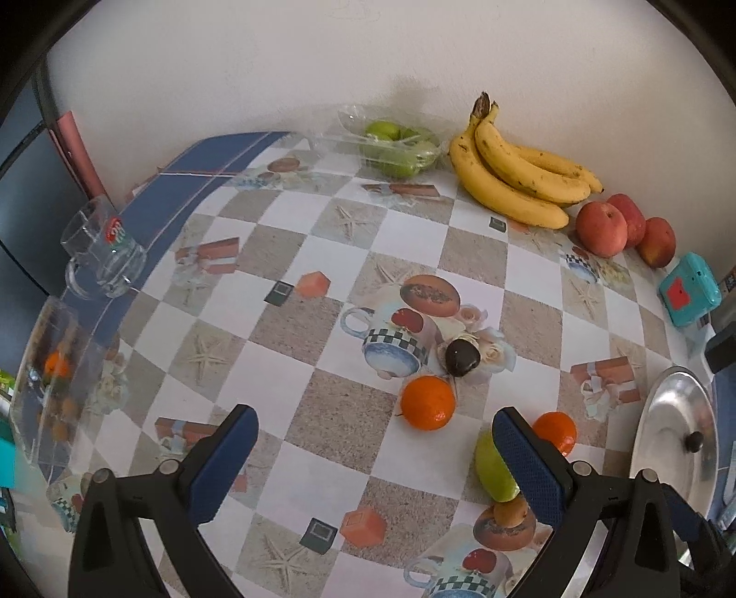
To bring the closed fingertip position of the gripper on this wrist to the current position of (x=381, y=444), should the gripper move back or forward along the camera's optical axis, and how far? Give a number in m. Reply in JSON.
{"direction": "forward", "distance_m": 0.054}

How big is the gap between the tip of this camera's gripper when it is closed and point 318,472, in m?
0.089

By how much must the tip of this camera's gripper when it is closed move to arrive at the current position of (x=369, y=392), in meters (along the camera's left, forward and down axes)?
(0.002, 0.072, 0.015)

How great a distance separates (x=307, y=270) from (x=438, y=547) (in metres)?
0.253

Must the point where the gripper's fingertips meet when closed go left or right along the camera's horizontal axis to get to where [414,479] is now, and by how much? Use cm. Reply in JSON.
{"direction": "right", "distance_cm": 2.9}

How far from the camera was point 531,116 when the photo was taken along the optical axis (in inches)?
10.65

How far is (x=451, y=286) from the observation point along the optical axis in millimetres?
244

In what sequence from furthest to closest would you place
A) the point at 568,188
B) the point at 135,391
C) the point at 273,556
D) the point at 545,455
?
the point at 568,188 > the point at 135,391 > the point at 273,556 > the point at 545,455

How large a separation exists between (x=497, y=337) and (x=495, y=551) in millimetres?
173

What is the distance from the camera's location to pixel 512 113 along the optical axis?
0.280 m

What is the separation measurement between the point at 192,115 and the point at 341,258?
57.8 cm

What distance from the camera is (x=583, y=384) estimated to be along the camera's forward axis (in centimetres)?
19.6

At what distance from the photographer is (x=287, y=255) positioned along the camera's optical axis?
262 mm

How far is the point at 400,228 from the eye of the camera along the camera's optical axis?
27.5 cm

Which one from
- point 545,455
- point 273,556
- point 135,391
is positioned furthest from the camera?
point 135,391

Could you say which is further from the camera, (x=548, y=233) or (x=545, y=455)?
(x=548, y=233)

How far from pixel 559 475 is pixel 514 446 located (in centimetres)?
2.5

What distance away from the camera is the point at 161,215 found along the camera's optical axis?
320mm

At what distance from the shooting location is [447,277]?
24.8 centimetres

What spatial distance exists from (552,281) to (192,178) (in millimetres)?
541

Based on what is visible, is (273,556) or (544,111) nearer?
(273,556)

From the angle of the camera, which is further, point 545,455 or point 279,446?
point 279,446

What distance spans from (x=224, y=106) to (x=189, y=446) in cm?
60.4

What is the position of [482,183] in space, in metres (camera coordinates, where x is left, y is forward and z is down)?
(-0.125, 0.276, -0.160)

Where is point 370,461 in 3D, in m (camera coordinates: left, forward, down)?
(0.001, 0.178, 0.094)

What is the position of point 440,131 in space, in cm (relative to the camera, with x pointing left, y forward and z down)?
(-10.0, 33.7, -28.3)

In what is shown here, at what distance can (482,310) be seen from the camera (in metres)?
0.232
